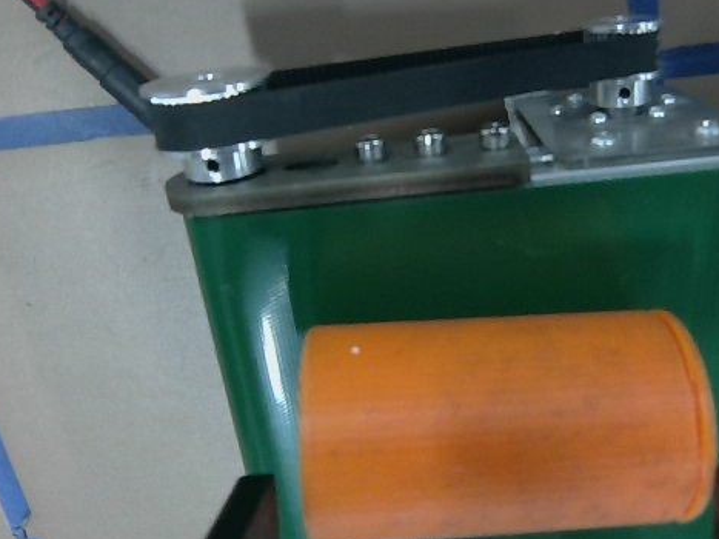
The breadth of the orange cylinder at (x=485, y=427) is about 5 cm.
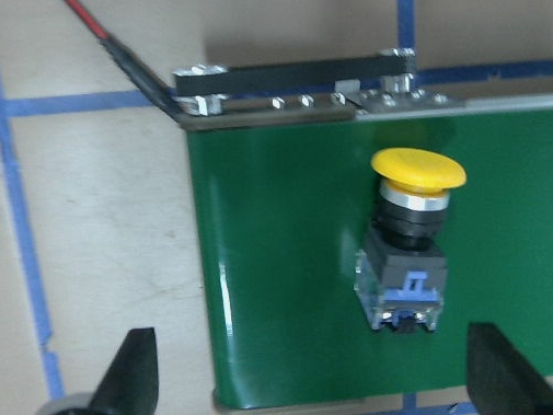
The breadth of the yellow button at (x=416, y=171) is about 2 cm.
